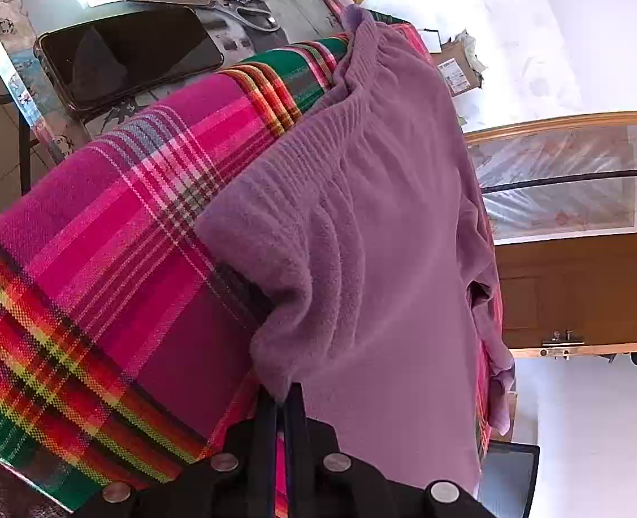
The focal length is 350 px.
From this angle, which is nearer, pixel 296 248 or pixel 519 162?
pixel 296 248

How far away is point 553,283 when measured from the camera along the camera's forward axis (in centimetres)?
145.8

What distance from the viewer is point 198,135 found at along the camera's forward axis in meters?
0.115

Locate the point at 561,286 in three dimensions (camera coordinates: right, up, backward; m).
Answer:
(1.199, -0.093, -1.393)

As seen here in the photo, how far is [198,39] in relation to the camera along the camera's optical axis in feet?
0.857

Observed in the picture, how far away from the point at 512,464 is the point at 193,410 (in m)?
1.535

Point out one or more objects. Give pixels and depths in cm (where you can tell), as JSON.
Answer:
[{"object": "glass-topped table", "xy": [18, 1]}, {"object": "wooden door", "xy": [612, 295]}, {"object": "black smartphone", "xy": [129, 55], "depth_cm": 20.5}]

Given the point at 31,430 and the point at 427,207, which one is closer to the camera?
the point at 31,430

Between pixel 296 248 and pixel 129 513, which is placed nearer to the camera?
pixel 129 513

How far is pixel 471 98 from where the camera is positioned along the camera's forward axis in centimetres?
127.7

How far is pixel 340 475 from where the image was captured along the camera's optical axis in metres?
0.069

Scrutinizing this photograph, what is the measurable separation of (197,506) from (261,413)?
4.6 centimetres

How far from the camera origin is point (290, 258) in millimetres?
117

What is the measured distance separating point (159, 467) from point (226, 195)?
0.091 metres

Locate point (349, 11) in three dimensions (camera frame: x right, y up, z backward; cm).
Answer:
(3.4, 22.3, -25.2)

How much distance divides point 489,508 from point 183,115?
154.2cm

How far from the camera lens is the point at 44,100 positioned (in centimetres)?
15.5

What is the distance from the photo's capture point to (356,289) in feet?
0.500
